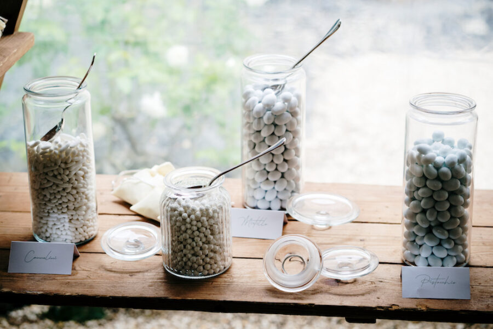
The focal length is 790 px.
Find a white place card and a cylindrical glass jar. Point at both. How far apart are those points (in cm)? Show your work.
White place card: pixel (41, 257), depth: about 120.4 cm
Cylindrical glass jar: pixel (438, 180), depth: about 112.2 cm
Gap in the image plane: about 59.8 cm
Depth gap = 120.4 - 112.2 = 8.2 cm
Straight-line distance = sqrt(gap in the image plane^2 + depth gap^2) = sqrt(59.8^2 + 8.2^2) = 60.4 cm
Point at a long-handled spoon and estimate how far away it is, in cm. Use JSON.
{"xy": [62, 122], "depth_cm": 120.7}
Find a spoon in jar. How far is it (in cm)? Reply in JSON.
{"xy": [244, 162], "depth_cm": 115.1}
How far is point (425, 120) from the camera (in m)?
1.142
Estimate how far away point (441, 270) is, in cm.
114.7
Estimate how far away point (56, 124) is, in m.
1.208
